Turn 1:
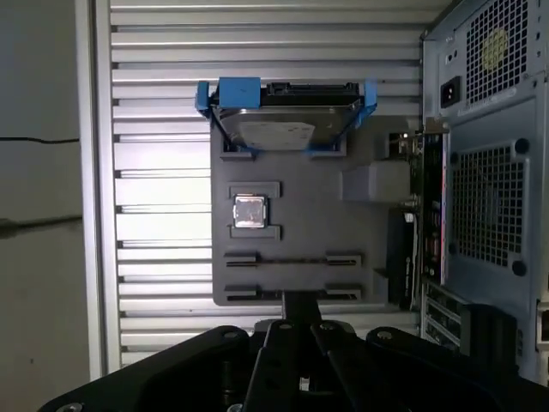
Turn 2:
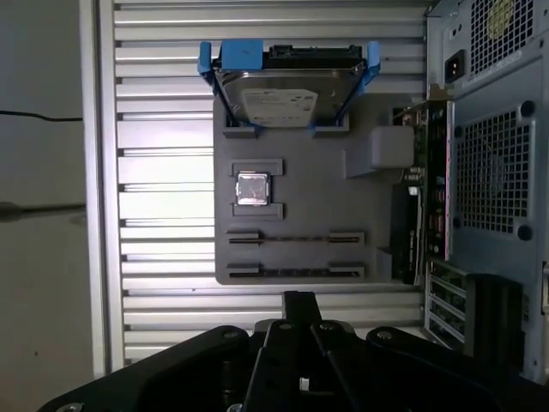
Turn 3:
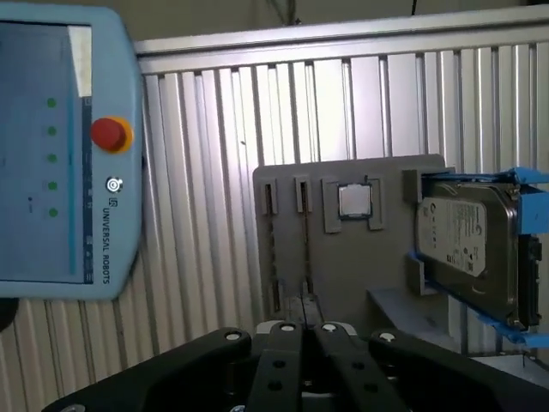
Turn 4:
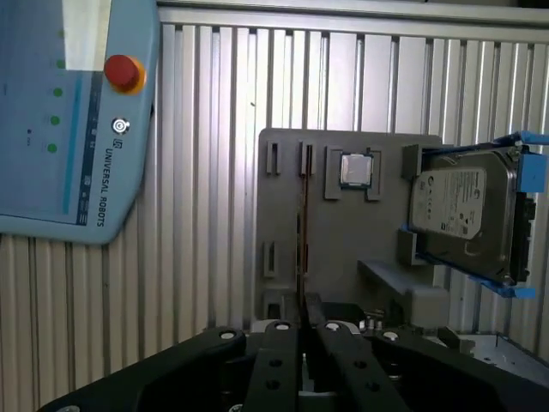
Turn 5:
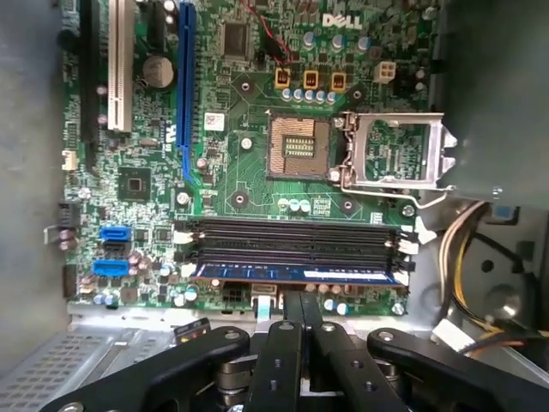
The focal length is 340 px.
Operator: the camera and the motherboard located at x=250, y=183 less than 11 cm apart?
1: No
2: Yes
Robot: 1
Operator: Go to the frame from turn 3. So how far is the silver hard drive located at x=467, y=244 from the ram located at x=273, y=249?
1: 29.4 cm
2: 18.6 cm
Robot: 2
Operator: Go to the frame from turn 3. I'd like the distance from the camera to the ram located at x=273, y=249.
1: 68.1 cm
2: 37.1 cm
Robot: 2
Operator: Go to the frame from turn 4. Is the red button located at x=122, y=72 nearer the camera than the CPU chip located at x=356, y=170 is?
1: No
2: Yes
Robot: 2
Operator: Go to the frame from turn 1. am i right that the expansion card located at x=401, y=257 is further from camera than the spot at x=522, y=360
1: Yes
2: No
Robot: 1
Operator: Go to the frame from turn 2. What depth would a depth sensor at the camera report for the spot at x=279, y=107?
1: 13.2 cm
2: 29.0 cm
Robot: 2
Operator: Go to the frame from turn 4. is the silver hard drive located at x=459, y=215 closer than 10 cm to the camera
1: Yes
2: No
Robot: 2
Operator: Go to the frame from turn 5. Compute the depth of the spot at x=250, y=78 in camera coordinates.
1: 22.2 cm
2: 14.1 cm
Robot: 1
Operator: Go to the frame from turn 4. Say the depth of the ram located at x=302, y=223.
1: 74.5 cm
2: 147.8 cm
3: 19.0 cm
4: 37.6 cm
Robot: 4
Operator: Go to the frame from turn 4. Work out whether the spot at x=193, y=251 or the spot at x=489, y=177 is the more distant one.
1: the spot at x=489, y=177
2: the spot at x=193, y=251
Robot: 2
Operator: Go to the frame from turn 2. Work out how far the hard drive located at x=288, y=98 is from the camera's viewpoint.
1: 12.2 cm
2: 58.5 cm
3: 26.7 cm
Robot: 3
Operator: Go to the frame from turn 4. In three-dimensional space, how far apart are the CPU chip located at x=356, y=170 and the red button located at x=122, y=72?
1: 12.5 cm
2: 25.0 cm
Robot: 2
